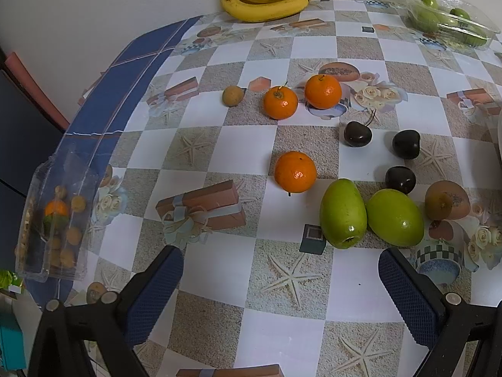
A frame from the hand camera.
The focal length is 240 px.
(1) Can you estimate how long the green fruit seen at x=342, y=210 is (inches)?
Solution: 2.0 inches end to end.
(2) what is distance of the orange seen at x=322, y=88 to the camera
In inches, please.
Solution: Depth: 9.0 inches.
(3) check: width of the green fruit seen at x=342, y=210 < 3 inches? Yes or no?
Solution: Yes.
